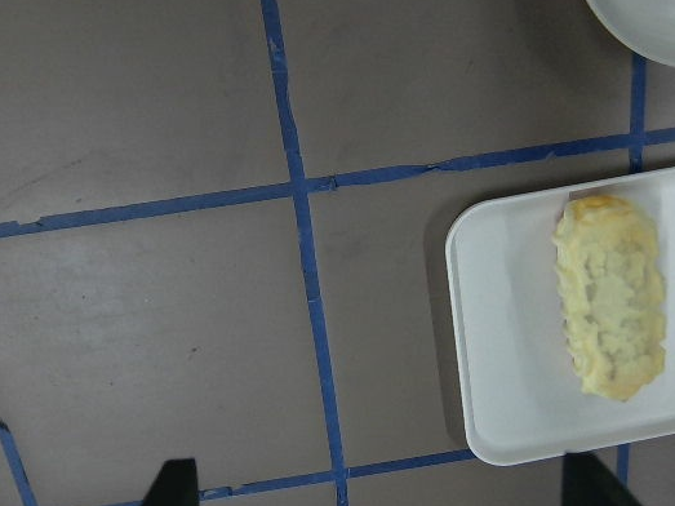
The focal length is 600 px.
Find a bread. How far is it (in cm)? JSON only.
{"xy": [611, 287], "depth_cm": 40.4}
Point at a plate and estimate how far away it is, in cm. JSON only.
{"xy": [528, 412], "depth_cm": 47.8}
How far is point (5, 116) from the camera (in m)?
0.378
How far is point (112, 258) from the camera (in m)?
0.413
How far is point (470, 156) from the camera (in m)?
0.411
